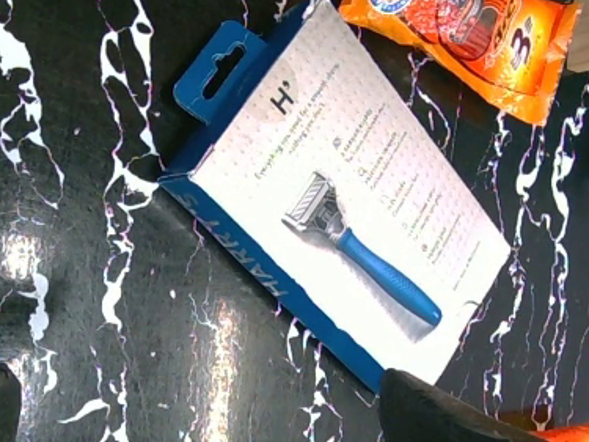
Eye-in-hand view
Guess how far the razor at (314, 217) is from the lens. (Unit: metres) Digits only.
0.287

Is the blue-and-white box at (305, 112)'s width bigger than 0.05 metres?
yes

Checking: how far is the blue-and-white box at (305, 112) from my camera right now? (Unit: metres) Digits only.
0.279

